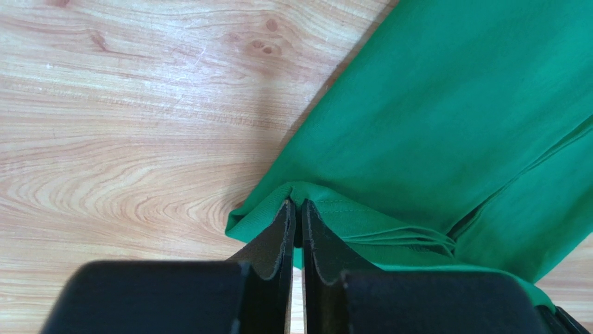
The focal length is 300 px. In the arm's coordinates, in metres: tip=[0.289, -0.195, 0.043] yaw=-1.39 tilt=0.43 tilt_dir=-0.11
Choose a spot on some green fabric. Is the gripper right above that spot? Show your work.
Green fabric: pixel (437, 154)
Going straight down, the gripper lands at: (291, 175)
Offset right in the image ≈ 0.092 m
Offset up in the image ≈ 0.010 m
Image right, in the arm's axes = (cos(yaw), sin(yaw)) = (cos(-1.39), sin(-1.39)) = (0.180, -0.984)
Image up, in the arm's axes = (-sin(yaw), cos(yaw)) = (0.984, 0.180)
Move = offset right × image right + offset up × image up = 0.092 × (0.180, -0.984) + 0.010 × (0.984, 0.180) = (0.026, -0.089) m
Target = tip + move = (0.289, -0.195) + (0.026, -0.089) = (0.315, -0.284) m
Distance to move = √(0.026² + (-0.089)²) = 0.093 m
Lined up (within 0.02 m)? 0.093 ≥ 0.02, so no
